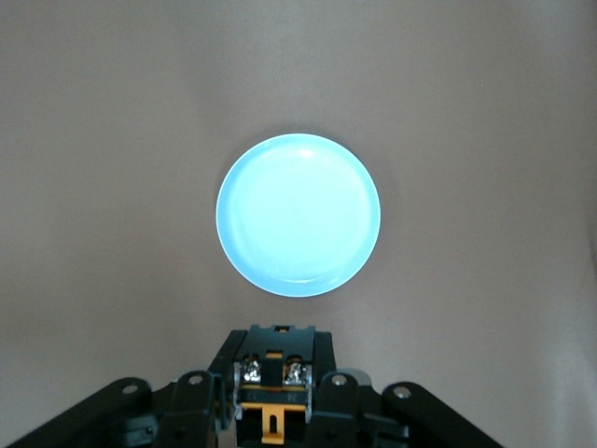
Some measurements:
### In this picture, how far from the camera is the point at [442, 19], in cm?
39.8 cm

### Straight-line distance, the point at [442, 19] to the point at [224, 419], in cm?
44.4 cm

### How far does the camera sit from the point at [418, 137], in cm?
41.7 cm

### Where along the depth axis is the point at [166, 163], counting from the camera, in cm?
41.6 cm

### What's the camera's distance to the point at [224, 419], in cm?
12.4 cm

### Tell me how far into the scene the point at [485, 426] sits, measured from the camera. In cm, please.
47.6 cm

